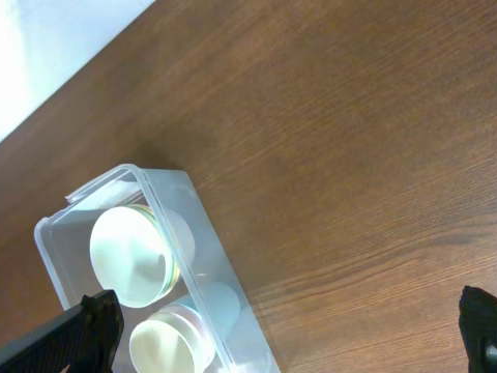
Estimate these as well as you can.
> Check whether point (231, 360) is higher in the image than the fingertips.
No.
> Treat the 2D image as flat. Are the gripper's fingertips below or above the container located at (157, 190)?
Below.
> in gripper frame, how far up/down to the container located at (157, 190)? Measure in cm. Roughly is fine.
Down 8 cm.
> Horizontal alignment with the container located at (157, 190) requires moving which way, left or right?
Left.
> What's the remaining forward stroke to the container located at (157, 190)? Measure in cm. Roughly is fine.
25 cm.
